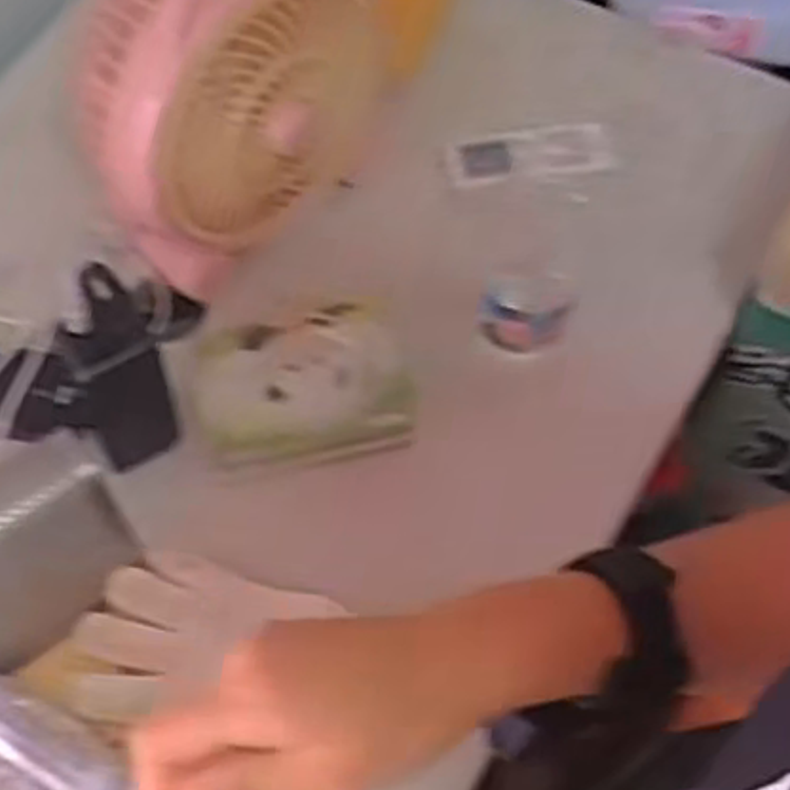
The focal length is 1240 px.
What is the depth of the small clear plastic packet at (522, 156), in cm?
92.6
